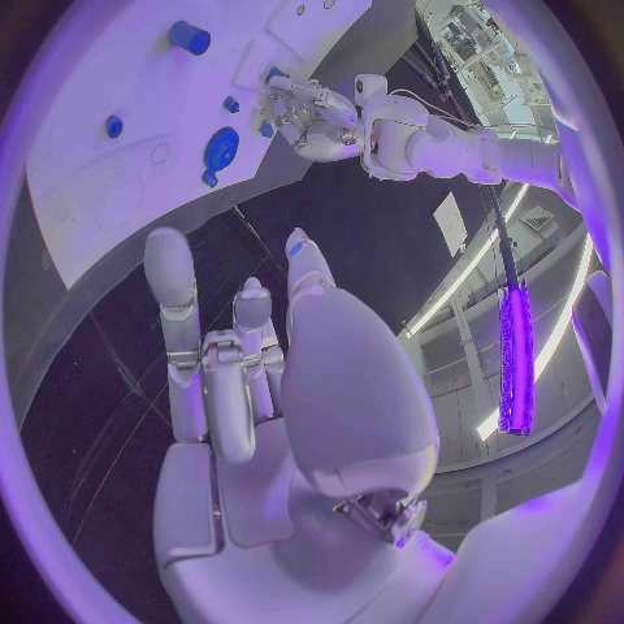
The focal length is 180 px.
Prompt: How far away from the viewer does the surface at x=267, y=217 sit?
(A) 0.608m (B) 0.931m
Response: (B) 0.931m

Prompt: How far away from the viewer does the surface at x=399, y=250 sit?
(A) 0.975m (B) 4.597m (C) 2.117m
Response: (A) 0.975m

Prompt: How far away from the viewer does the surface at x=261, y=159 sit?
(A) 0.691m (B) 0.341m
Response: (B) 0.341m

